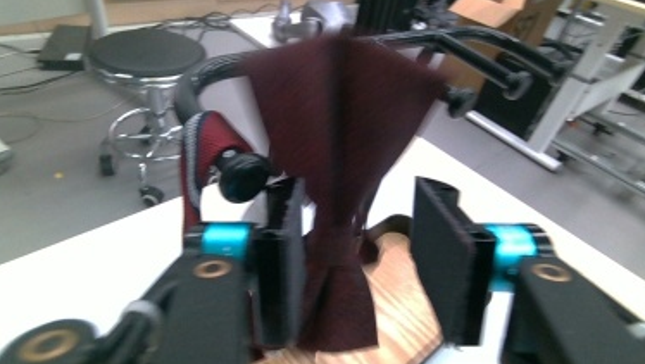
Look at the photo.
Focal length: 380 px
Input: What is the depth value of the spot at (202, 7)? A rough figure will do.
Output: 96 inches
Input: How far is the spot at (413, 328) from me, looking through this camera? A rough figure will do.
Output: 10 inches
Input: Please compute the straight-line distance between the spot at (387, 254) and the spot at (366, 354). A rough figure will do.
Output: 4 inches
